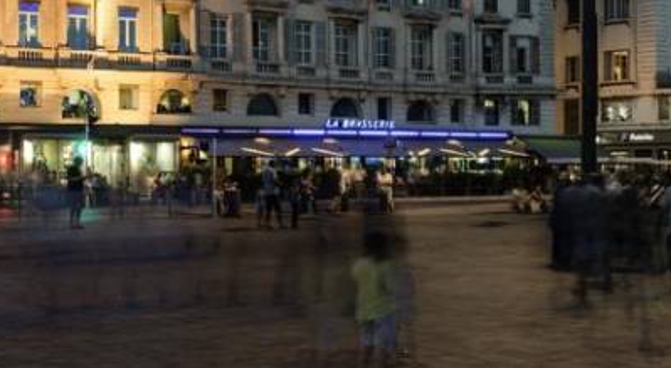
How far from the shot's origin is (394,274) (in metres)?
9.96

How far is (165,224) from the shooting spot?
33.5m

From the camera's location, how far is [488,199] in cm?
5391

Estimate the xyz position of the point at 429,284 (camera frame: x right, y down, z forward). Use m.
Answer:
(1.31, 1.40, 17.90)

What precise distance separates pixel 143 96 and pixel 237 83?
471cm

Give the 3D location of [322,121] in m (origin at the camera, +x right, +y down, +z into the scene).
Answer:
(-0.63, -2.89, 59.20)

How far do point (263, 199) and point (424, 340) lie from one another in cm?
2050

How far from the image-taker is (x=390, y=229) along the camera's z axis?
1006 cm

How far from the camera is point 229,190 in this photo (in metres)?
37.7

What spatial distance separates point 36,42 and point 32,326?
39.9 meters

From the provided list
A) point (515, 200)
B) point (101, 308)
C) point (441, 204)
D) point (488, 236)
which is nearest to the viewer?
point (101, 308)

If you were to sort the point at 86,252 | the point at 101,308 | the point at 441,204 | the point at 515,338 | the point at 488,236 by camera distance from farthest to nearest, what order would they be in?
the point at 441,204, the point at 488,236, the point at 86,252, the point at 101,308, the point at 515,338

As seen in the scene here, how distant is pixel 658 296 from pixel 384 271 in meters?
7.50

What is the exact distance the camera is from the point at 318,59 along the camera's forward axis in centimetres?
5968

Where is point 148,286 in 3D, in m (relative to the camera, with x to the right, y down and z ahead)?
(-2.56, 1.41, 17.37)

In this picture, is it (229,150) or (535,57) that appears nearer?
(229,150)

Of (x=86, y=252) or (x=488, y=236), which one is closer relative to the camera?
(x=86, y=252)

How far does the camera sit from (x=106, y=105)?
53.1 metres

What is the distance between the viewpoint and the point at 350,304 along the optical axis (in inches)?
402

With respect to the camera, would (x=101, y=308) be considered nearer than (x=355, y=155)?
Yes

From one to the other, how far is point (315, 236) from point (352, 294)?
378 centimetres

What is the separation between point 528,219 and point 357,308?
1112 inches

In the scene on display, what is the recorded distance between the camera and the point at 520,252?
23.9 m
